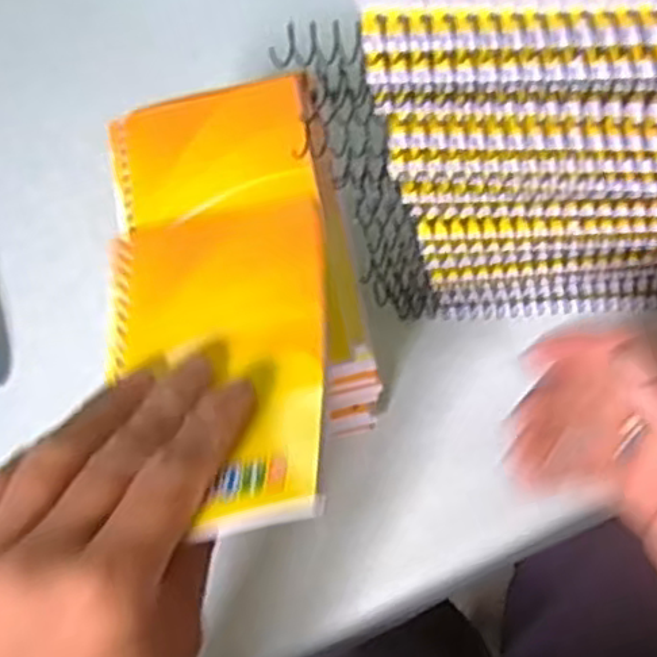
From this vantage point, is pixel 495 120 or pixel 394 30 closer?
pixel 394 30

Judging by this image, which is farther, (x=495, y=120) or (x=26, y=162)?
(x=26, y=162)

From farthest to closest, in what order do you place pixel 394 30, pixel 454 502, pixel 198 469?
1. pixel 454 502
2. pixel 198 469
3. pixel 394 30

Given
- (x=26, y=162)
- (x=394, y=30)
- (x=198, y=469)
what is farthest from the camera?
(x=26, y=162)

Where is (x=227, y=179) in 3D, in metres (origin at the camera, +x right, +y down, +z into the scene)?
(-0.039, -0.062, 0.363)

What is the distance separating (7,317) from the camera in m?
0.446

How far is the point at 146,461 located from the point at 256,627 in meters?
0.137

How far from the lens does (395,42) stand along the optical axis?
239 mm

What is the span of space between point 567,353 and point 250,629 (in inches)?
7.36

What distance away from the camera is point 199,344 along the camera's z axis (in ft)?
1.016

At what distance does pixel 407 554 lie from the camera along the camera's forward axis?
365mm

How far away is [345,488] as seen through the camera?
0.384 m

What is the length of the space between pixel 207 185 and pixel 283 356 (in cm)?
9.9

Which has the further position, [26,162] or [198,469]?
[26,162]

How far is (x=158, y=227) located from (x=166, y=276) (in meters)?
0.025

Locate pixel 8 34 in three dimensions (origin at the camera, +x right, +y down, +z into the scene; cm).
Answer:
(-17.5, -16.6, 51.8)

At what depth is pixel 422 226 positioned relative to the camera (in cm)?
32.5

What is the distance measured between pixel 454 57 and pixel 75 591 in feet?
0.595

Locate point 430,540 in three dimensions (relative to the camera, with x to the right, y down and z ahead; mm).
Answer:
(47, 95, 365)

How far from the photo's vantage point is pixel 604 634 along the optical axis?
448mm

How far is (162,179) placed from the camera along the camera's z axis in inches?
14.21

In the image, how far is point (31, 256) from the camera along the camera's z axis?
45.7 centimetres

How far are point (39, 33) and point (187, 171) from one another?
0.211 m
